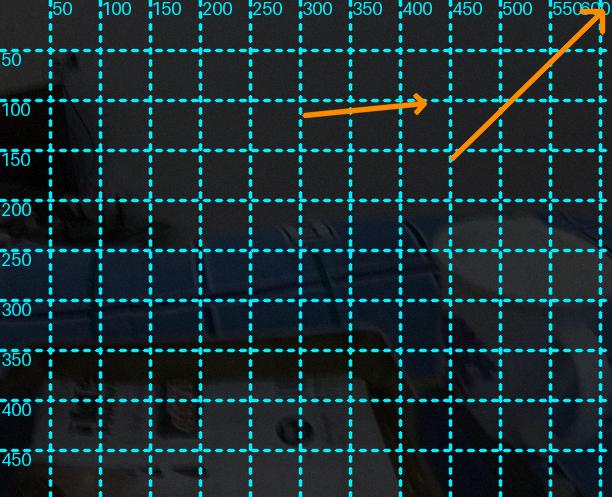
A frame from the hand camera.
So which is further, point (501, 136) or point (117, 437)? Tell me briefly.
Point (501, 136), I'd say.
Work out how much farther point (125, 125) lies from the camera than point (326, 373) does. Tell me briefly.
About 128.2 cm further away.
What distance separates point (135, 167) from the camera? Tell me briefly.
Its depth is about 158.2 cm.
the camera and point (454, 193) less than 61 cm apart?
No
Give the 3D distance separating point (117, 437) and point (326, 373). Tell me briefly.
About 11.9 cm, straight-line.
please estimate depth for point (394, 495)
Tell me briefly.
Point (394, 495) sits about 18.7 cm away.
